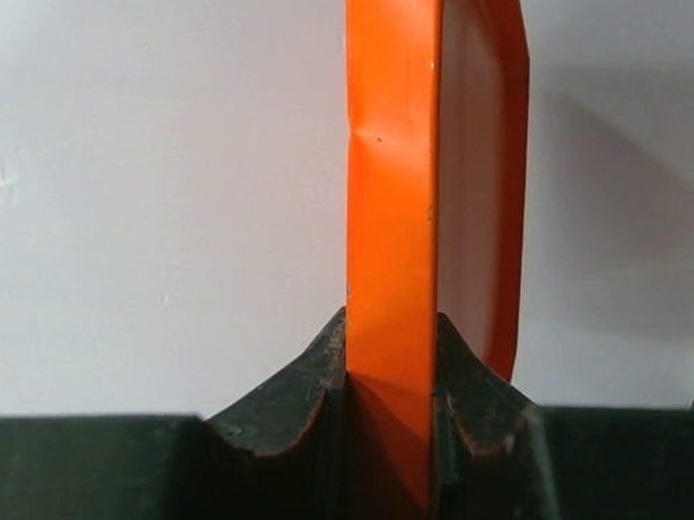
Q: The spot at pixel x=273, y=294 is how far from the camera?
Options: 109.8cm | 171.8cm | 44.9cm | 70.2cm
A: 44.9cm
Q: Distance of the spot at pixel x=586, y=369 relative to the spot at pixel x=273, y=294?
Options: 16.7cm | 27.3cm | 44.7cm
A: 27.3cm
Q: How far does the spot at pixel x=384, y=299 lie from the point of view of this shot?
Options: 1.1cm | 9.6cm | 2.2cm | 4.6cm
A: 9.6cm
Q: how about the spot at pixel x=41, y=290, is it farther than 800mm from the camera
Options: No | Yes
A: No
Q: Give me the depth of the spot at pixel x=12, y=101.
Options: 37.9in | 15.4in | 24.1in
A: 15.4in
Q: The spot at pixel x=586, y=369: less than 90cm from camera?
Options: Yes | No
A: Yes
